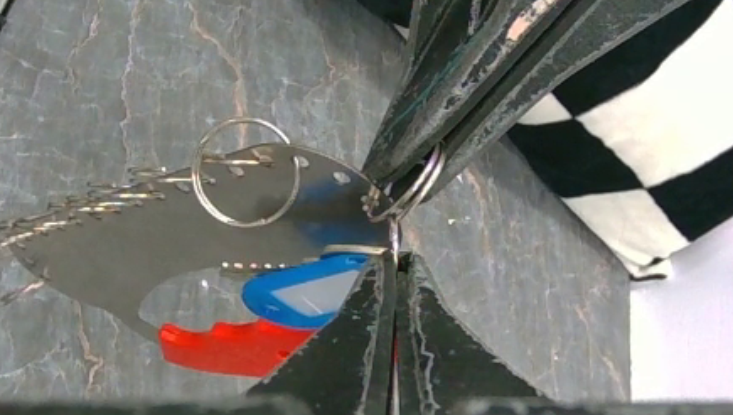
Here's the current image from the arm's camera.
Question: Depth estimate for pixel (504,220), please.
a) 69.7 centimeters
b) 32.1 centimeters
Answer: a

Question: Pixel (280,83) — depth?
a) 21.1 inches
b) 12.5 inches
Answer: a

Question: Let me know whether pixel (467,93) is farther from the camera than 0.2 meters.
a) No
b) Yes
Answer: a

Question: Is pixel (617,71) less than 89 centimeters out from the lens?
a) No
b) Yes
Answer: b

